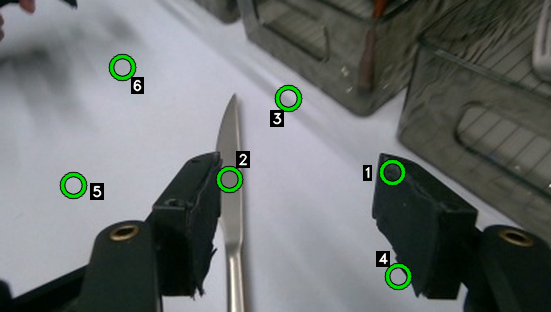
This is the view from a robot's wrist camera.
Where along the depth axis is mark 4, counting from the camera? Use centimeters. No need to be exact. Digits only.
16
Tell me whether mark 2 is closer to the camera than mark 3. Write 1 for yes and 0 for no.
1
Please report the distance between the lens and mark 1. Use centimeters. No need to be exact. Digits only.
9
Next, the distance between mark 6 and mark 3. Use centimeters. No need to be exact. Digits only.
18
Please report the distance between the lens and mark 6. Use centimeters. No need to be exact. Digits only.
30
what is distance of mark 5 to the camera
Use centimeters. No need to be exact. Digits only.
23
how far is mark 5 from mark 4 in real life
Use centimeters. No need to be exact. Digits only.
23
